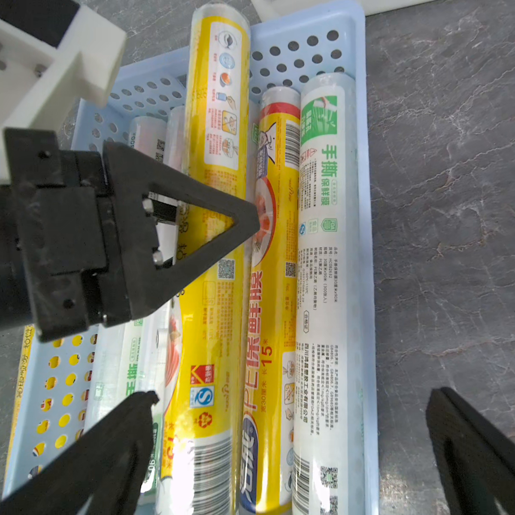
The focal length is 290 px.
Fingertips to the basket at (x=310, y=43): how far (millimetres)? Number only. 231
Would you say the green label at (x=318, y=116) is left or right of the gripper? right
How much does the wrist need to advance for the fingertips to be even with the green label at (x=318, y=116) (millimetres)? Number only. 176
